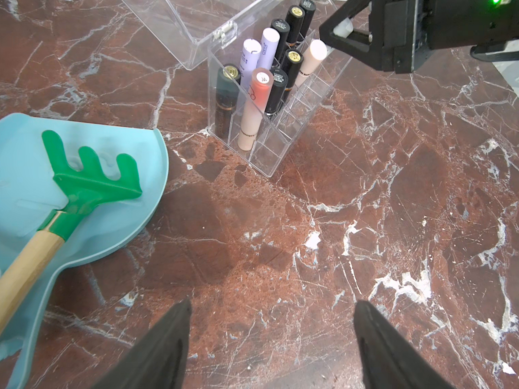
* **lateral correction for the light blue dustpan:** left
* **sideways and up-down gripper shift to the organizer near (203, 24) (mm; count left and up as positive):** 94, 130
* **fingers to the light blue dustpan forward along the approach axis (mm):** 102
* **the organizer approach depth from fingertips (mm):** 315
